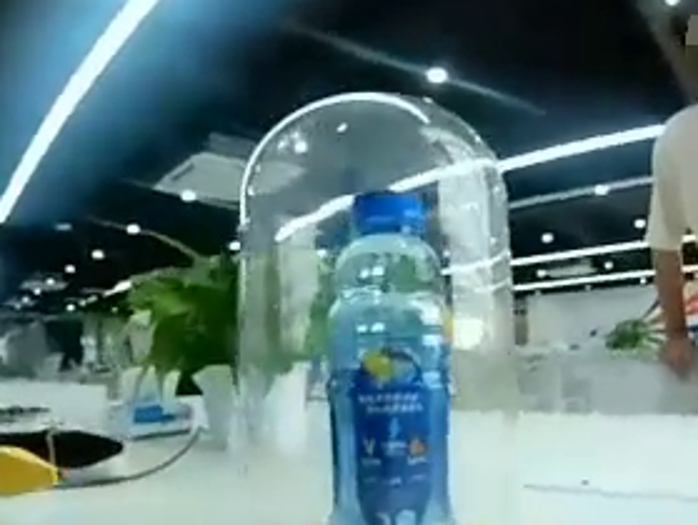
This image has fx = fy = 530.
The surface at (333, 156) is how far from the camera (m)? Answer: About 0.287 meters.
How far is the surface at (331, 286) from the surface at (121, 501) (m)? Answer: Looks like 0.330 meters.
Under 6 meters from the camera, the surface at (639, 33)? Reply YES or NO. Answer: YES
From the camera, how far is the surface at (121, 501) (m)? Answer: About 0.435 meters from the camera.
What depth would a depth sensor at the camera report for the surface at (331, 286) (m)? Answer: It's roughly 0.291 meters from the lens.
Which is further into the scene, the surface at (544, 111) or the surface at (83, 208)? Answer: I'd go with the surface at (83, 208).
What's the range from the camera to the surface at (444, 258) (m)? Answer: About 0.281 meters from the camera.
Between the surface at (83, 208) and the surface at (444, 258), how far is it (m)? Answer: Somewhere around 5.391 meters.
